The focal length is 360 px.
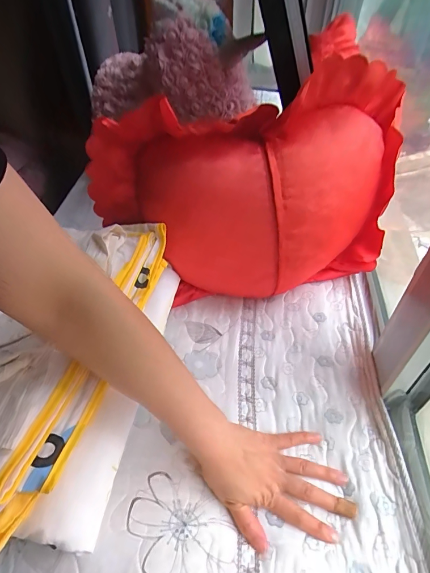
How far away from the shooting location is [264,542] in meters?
0.367

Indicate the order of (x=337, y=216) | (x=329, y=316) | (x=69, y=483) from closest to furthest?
1. (x=69, y=483)
2. (x=337, y=216)
3. (x=329, y=316)

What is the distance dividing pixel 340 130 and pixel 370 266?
21.0 centimetres

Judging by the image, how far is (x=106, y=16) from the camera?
0.902 meters

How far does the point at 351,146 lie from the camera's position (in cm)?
48.1

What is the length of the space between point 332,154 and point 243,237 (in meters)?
0.162

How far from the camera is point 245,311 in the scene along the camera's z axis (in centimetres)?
56.9

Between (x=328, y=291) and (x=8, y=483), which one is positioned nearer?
(x=8, y=483)

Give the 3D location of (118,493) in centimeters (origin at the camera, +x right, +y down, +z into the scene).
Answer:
(-10.6, 22.8, 40.0)

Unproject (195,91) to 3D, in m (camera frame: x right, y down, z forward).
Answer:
(-0.030, -0.305, 0.566)

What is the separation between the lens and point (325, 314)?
555 millimetres

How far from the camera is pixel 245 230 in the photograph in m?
0.463

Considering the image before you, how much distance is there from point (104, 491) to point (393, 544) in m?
0.291

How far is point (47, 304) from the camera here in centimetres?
27.8

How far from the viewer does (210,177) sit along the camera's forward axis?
1.485ft

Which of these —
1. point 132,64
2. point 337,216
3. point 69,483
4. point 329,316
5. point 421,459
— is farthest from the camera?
point 132,64

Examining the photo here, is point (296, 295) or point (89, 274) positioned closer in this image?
point (89, 274)

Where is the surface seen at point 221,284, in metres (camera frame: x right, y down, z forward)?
(0.010, -0.003, 0.529)

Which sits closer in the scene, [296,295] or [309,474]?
[309,474]

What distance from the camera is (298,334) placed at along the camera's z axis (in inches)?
21.01

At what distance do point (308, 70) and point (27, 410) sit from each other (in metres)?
0.519

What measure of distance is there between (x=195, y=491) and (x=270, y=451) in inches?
3.73

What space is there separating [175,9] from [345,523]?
2.254 ft
